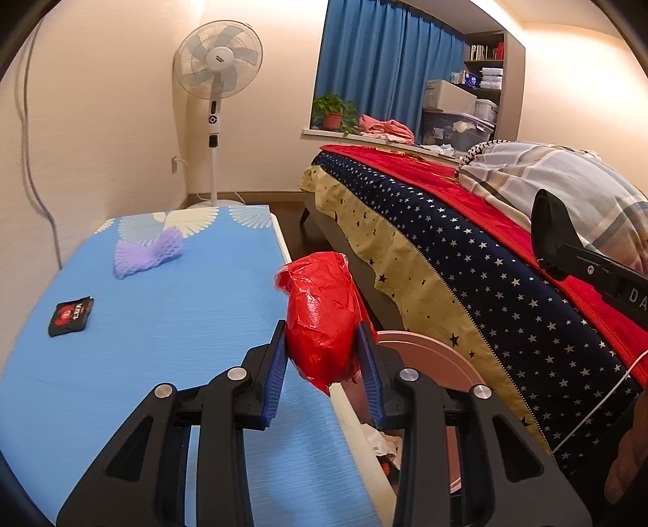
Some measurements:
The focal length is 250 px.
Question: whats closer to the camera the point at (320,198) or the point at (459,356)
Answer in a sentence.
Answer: Looking at the point at (320,198) and the point at (459,356), the camera sits closer to the point at (459,356).

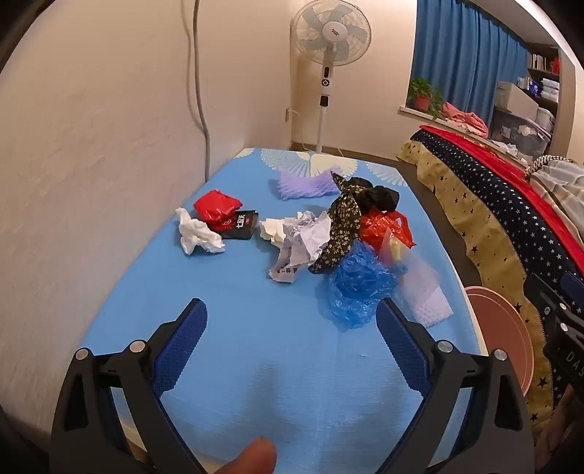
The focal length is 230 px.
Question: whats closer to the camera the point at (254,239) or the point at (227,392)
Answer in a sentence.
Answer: Looking at the point at (254,239) and the point at (227,392), the camera sits closer to the point at (227,392).

